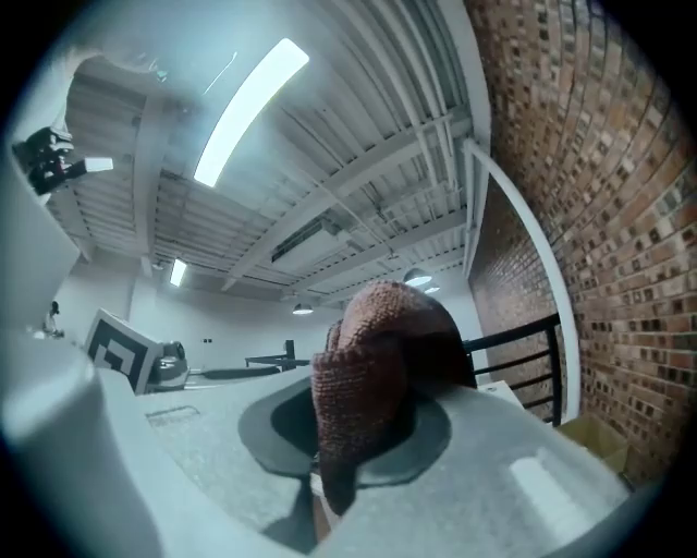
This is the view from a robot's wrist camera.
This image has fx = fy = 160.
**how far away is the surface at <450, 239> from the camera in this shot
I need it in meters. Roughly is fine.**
Close to 3.65 meters.

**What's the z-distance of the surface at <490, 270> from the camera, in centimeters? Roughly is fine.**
Roughly 239 centimeters from the viewpoint.

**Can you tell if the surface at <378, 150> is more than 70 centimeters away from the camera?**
yes

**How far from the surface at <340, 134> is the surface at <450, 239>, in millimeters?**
Estimated: 3483 millimeters.

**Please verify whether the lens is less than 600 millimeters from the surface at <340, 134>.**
no

